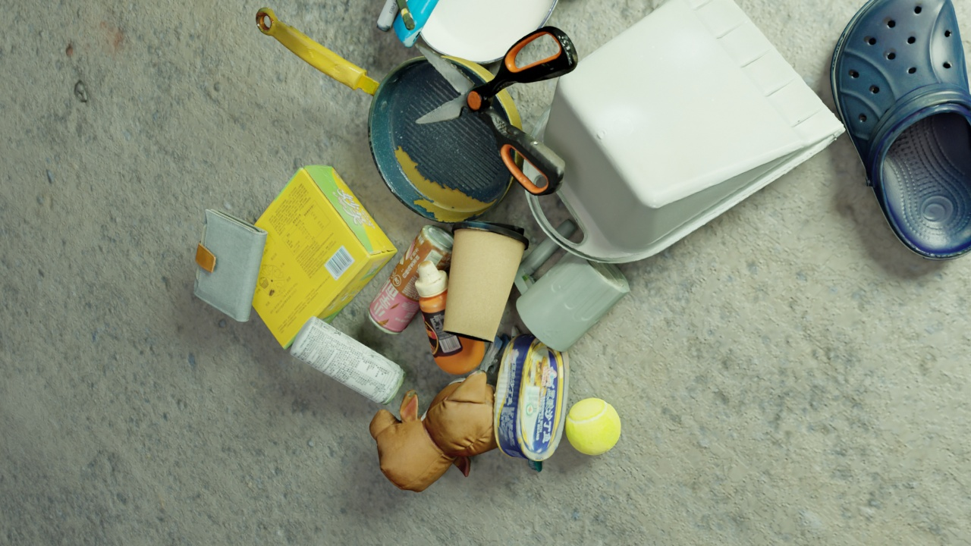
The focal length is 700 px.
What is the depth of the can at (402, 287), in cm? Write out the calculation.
Edges: (446, 231), (380, 330)
Real size: about 15.3 cm
Size in the image = sqrt((446 - 380)^2 + (330 - 231)^2) = 119 px
Depth = focal length * real size / size in the image = 700 * 15.3 / 119 = 90.0 cm
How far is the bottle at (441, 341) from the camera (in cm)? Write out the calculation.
Edges: (418, 266), (475, 369)
Real size: about 14.5 cm
Size in the image = sqrt((475 - 418)^2 + (369 - 266)^2) = 118 px
Depth = focal length * real size / size in the image = 700 * 14.5 / 118 = 86.0 cm
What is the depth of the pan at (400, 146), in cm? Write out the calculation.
Edges: (269, 8), (445, 222)
Real size: about 32.5 cm
Size in the image = sqrt((445 - 269)^2 + (222 - 8)^2) = 277 px
Depth = focal length * real size / size in the image = 700 * 32.5 / 277 = 82.1 cm
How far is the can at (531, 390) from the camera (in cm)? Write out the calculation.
Edges: (531, 335), (522, 458)
Real size: about 14.5 cm
Size in the image = sqrt((531 - 522)^2 + (458 - 335)^2) = 123 px
Depth = focal length * real size / size in the image = 700 * 14.5 / 123 = 82.5 cm
